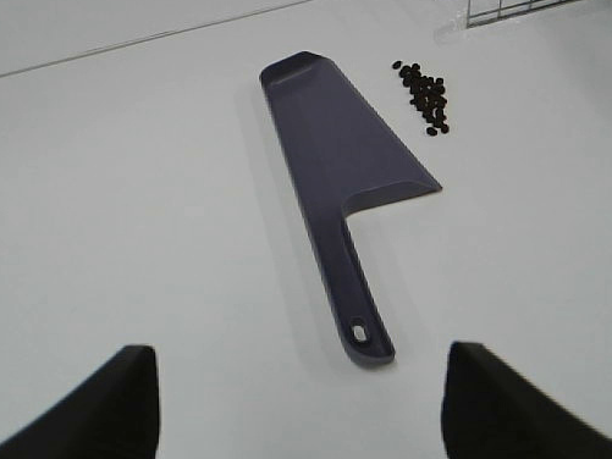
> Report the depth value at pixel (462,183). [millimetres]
approx. 507 millimetres
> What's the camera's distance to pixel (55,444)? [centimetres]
approx. 8.1 centimetres
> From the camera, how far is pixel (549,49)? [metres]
approx. 0.621 metres
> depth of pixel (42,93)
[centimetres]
approx. 64.8 centimetres
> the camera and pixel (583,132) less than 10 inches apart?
no
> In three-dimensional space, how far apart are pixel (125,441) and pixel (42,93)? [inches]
approx. 24.8 inches
